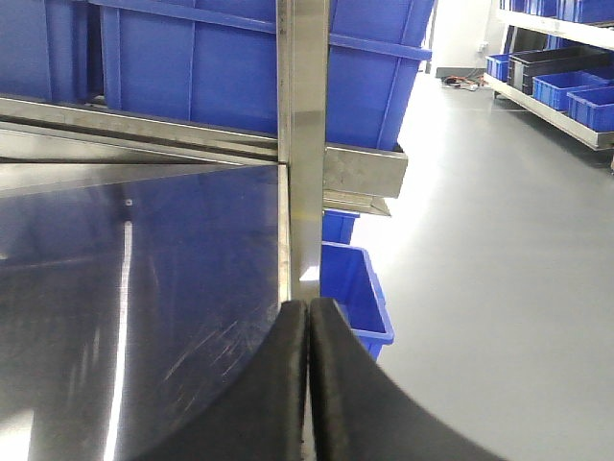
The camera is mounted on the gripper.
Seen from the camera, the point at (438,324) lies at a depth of 5.2 feet.
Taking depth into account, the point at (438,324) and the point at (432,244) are 1.8 feet apart.
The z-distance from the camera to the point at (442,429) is 0.2 feet.
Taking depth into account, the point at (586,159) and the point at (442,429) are 11.2 feet apart.
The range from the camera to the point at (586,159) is 9.8 feet.
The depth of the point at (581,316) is 5.4 feet.
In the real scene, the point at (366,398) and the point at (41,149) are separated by 2.3 feet, point to point.
